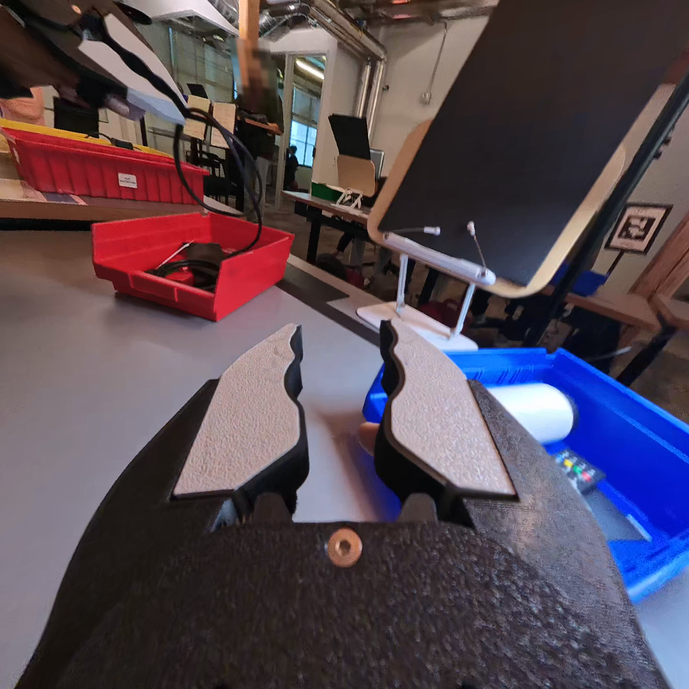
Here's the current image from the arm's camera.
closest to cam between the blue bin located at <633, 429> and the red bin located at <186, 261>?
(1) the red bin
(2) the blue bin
(2)
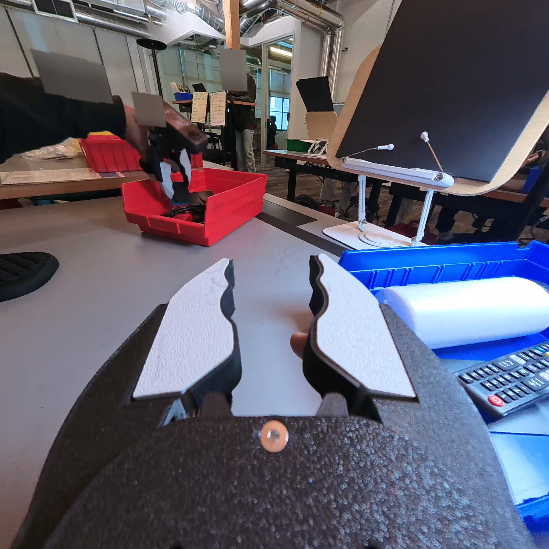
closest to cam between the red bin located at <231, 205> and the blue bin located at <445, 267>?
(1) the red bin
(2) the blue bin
(2)
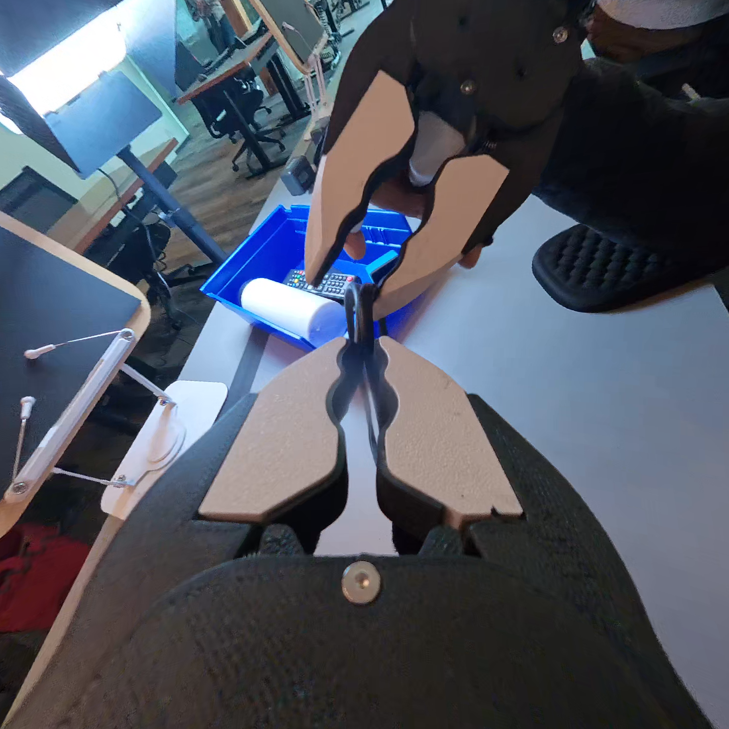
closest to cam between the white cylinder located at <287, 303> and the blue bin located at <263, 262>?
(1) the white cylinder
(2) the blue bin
(1)
